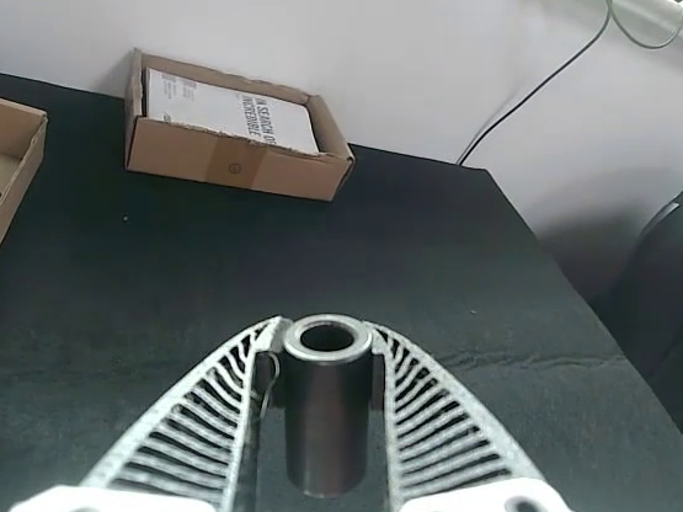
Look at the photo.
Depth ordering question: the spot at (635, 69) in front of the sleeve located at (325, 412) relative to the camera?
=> Nope
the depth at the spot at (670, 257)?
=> 0.675 meters
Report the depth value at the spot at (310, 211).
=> 0.522 meters
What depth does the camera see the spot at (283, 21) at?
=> 0.510 meters
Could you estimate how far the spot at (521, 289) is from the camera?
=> 0.566 meters
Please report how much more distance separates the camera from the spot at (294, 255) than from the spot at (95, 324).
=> 0.123 meters
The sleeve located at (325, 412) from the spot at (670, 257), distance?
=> 0.682 meters
